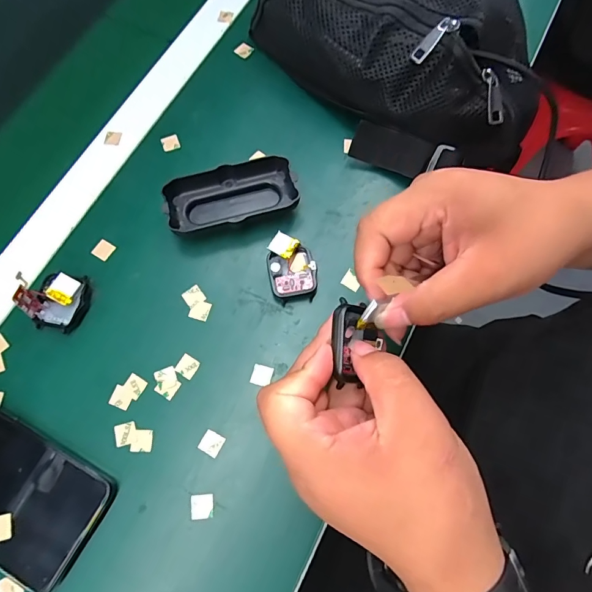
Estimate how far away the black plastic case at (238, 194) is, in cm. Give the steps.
Edge pixels: (168, 207), (293, 181)
Actual size: about 11.1 cm
Size in the image = sqrt((293 - 168)^2 + (207 - 181)^2) = 128 px
Focal length: about 400 px
Distance from the camera = focal length * actual size / size in the image = 400 * 11.1 / 128 = 34.7 cm
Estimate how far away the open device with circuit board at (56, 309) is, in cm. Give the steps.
Edge pixels: (12, 298), (92, 298)
Actual size: about 6.2 cm
Size in the image = 92 - 12 = 80 px
Distance from the camera = focal length * actual size / size in the image = 400 * 6.2 / 80 = 31.0 cm
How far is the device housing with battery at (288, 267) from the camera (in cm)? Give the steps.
Edge pixels: (283, 232), (283, 304)
Actual size: about 5.9 cm
Size in the image = 304 - 232 = 72 px
Distance from the camera = focal length * actual size / size in the image = 400 * 5.9 / 72 = 32.8 cm
